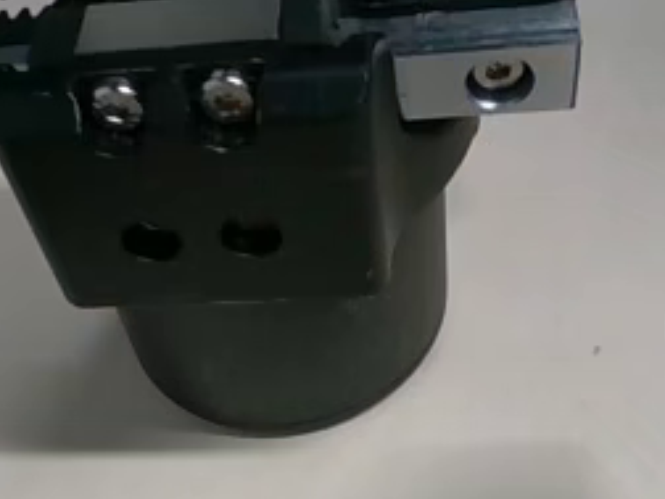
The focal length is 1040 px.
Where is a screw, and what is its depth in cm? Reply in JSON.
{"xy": [117, 106], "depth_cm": 9.0}
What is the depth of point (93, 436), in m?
0.141
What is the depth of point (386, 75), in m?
0.089
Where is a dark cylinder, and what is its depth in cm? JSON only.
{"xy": [291, 365], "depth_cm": 12.4}
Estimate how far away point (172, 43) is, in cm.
9.0
